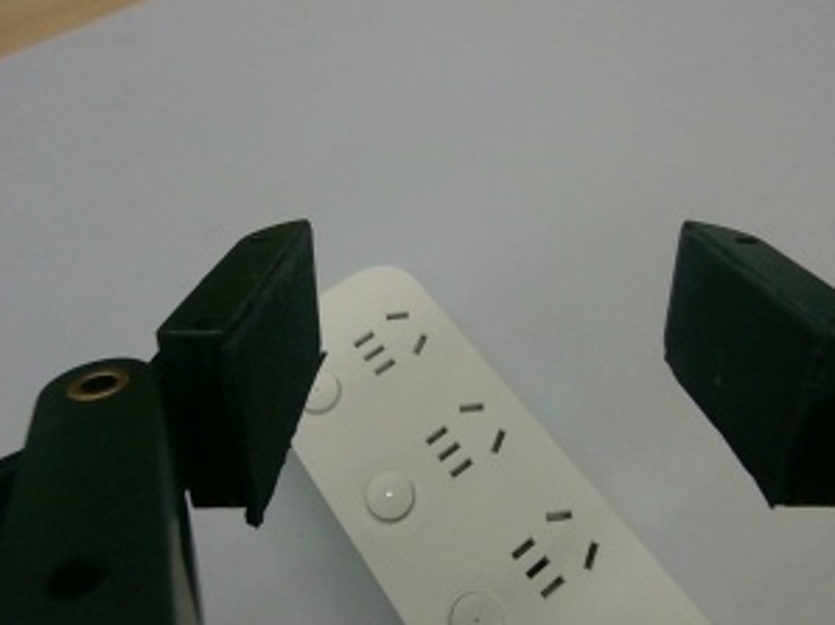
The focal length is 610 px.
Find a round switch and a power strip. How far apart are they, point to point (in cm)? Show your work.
Round switch: pixel (390, 489), depth ≈ 18.4 cm
Power strip: pixel (497, 547), depth ≈ 17.6 cm
Offset across the image ≈ 3.5 cm
Depth offset = 18.4 − 17.6 = 0.8 cm
Total distance = √(offset across the image² + depth offset²) = √(3.5² + 0.8²) = 3.6 cm
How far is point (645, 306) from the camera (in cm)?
24.9
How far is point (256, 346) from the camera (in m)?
0.081
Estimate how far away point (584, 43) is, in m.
0.331
